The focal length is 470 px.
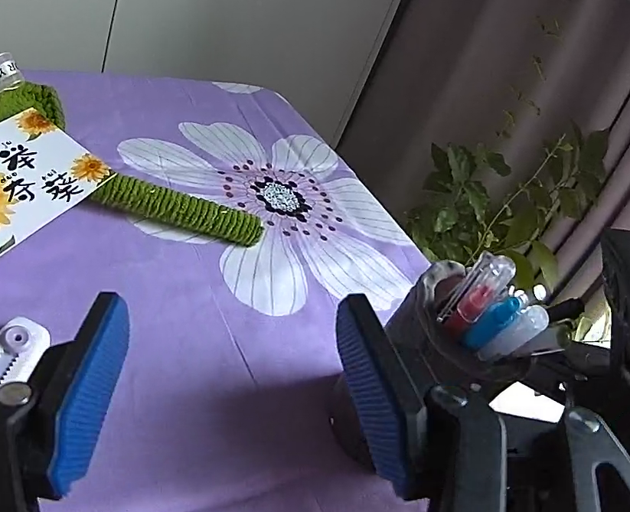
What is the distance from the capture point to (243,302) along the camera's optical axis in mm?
292

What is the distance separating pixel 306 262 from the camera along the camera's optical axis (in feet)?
1.130

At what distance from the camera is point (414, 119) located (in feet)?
3.019

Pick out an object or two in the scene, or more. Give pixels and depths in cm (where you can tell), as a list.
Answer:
- card [29, 180]: 24.5 cm
- leafy plant [462, 197]: 62.5 cm
- holder [421, 336]
- cloth [197, 451]: 20.9 cm

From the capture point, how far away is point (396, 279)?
37.2 cm

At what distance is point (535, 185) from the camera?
68.1cm

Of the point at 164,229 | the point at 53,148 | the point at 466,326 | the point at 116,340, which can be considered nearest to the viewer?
the point at 116,340

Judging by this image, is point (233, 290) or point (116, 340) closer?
point (116, 340)

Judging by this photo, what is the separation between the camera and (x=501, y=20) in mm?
721

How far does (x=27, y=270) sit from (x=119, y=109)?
8.67 inches

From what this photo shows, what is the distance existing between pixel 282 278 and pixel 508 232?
50.0cm

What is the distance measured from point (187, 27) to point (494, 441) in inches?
28.40

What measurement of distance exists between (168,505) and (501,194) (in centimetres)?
70.0

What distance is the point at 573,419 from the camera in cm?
7.9

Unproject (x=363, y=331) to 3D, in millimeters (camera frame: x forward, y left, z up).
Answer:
(107, -11, -17)

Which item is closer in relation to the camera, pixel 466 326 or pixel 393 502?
pixel 466 326

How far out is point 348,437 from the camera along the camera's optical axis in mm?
237

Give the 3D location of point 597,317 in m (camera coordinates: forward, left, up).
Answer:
(0.680, -0.473, -0.119)
